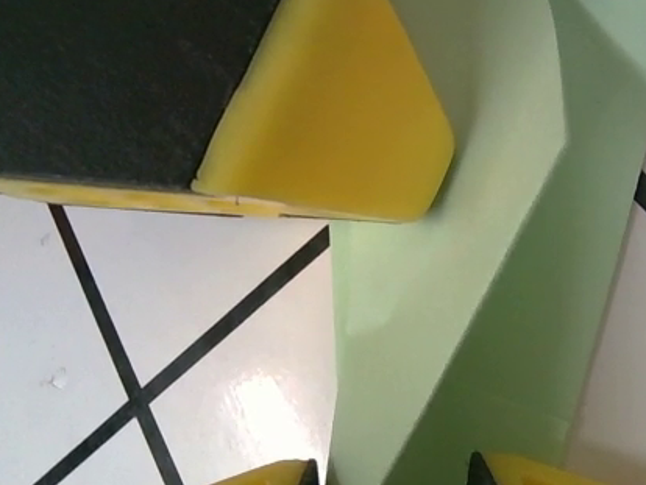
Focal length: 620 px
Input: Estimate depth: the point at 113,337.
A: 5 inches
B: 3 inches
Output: A
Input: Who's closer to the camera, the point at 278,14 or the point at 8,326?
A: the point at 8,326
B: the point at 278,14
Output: B
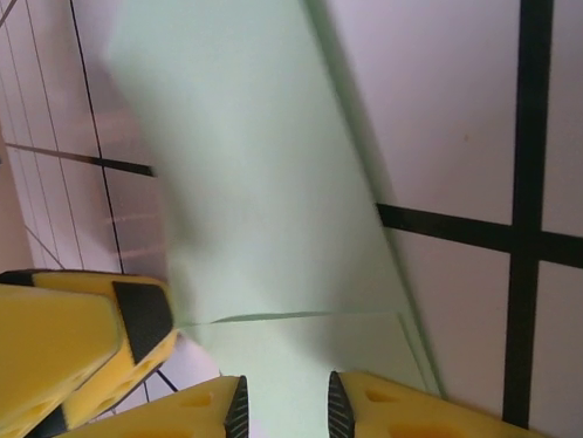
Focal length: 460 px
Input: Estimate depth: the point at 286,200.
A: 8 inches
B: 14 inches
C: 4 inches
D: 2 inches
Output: C
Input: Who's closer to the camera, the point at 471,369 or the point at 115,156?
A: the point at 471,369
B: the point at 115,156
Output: A
